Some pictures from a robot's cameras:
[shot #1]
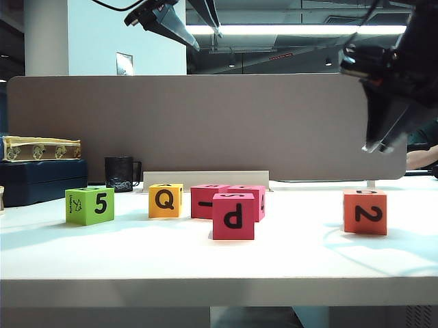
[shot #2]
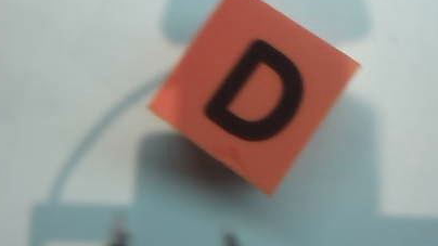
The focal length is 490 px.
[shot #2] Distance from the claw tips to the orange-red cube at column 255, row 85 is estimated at 2.9in.
